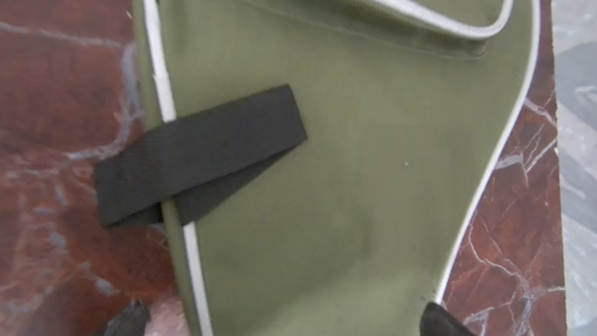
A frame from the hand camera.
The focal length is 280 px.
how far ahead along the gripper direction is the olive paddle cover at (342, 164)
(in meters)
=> 0.048 m
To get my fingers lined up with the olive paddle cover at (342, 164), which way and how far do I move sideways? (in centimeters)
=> 2.7 cm right
